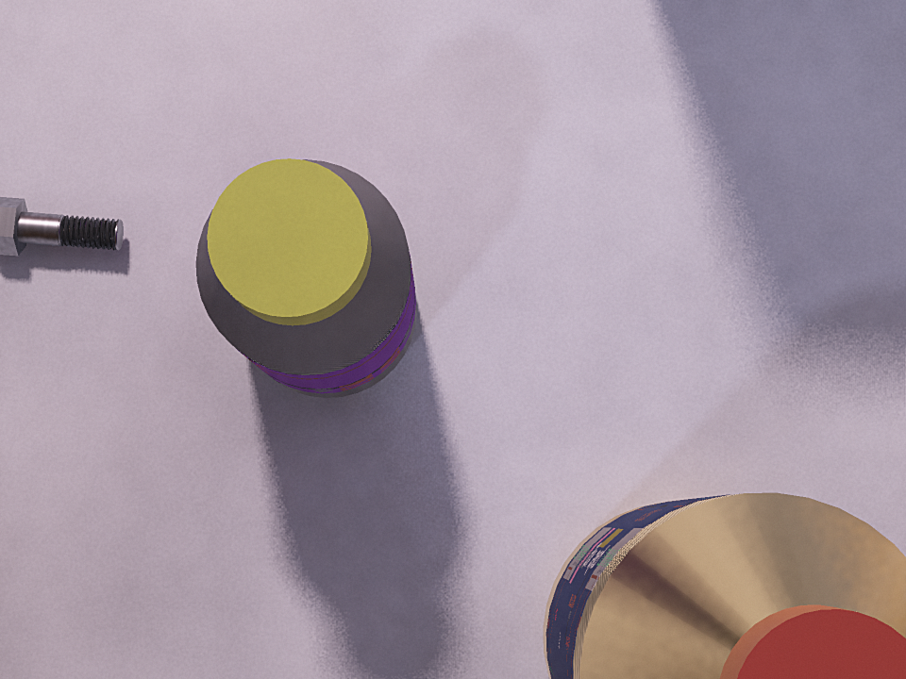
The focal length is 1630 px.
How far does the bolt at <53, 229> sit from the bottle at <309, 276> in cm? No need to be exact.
12 centimetres
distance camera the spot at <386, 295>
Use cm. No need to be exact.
33 centimetres
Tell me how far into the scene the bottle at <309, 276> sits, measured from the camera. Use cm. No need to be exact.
30 centimetres
